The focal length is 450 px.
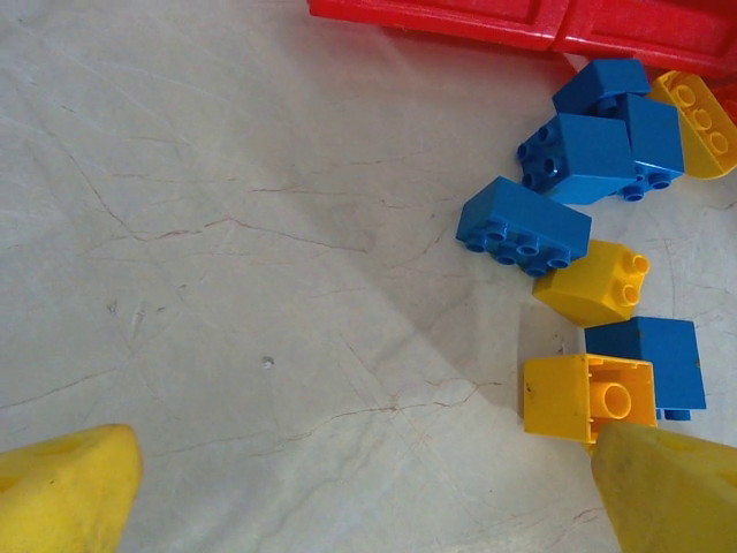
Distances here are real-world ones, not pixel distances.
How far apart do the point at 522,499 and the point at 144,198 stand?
0.199m

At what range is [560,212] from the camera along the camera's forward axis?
19.3 cm

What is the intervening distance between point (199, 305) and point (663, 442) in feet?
0.496

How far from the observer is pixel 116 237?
17.2 centimetres

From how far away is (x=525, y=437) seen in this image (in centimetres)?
19.8

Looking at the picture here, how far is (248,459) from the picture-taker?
0.544 feet

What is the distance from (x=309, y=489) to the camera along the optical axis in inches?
6.65

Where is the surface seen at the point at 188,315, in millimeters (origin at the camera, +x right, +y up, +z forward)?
(-66, -14, 172)

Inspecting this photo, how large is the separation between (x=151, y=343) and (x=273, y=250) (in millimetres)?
58

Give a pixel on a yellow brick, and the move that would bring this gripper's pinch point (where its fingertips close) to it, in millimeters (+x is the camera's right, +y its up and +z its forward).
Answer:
[585,398], offset (80, -8, 70)

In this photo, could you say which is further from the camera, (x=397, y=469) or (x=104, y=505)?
(x=397, y=469)

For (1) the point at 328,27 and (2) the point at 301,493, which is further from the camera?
(1) the point at 328,27

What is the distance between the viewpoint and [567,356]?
0.573 feet

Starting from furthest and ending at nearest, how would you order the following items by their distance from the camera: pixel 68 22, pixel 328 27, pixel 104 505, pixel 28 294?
1. pixel 328 27
2. pixel 68 22
3. pixel 28 294
4. pixel 104 505

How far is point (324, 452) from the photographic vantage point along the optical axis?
0.570ft

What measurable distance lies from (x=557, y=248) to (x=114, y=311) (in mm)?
178

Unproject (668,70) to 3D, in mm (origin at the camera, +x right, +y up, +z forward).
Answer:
(174, 118, 254)

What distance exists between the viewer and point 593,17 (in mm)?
215
